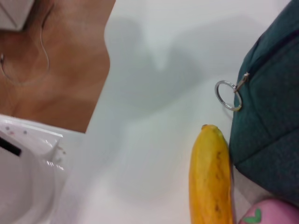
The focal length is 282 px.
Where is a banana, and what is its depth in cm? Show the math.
Location: (210, 177)
Edge pixels: (189, 176), (230, 173)
Apparent size = √((230 - 189)² + (176 - 173)²) = 41 px
Real size ≈ 3.9 cm
Distance from the camera = focal length × real size / apparent size = 282 × 3.9 / 41 = 26.8 cm
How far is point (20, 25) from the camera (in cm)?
149.9
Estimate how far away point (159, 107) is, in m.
0.32
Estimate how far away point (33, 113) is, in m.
1.32
